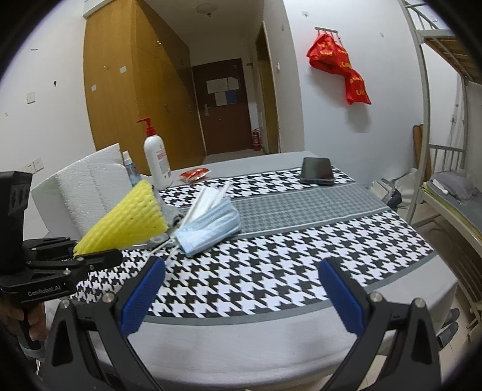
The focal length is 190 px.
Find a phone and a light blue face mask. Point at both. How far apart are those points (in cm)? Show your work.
Phone: pixel (317, 170), depth ≈ 40.6 cm
Light blue face mask: pixel (198, 235), depth ≈ 24.0 cm
Difference in the image plane ≈ 26.6 cm
Depth difference = 40.6 - 24.0 = 16.6 cm
Total distance = sqrt(difference in the image plane^2 + depth difference^2) = sqrt(26.6^2 + 16.6^2) = 31.4 cm
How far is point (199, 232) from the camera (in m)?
0.24
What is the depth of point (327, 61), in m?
0.88
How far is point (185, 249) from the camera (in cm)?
22.6
